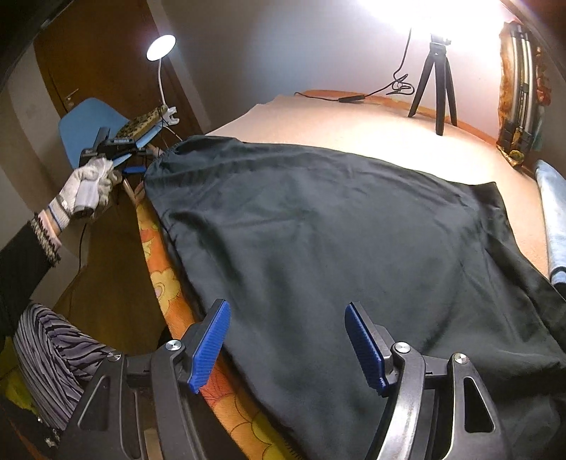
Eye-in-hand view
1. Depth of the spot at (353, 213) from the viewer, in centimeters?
20.8 cm
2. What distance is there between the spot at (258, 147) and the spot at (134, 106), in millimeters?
1427 mm
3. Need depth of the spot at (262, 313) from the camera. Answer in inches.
6.8 in
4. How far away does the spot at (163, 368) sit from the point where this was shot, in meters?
0.057 m
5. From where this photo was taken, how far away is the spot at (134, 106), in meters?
1.005 m
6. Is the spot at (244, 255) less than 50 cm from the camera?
yes
